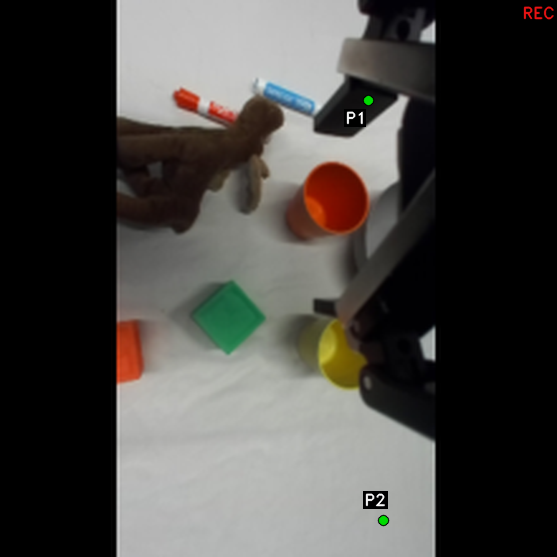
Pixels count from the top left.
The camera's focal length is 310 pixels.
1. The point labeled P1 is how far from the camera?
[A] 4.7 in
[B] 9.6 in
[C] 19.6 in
[A] 4.7 in
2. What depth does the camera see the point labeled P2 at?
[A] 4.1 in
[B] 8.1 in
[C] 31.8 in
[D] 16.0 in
[D] 16.0 in
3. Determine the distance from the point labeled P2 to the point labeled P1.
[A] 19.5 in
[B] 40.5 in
[A] 19.5 in
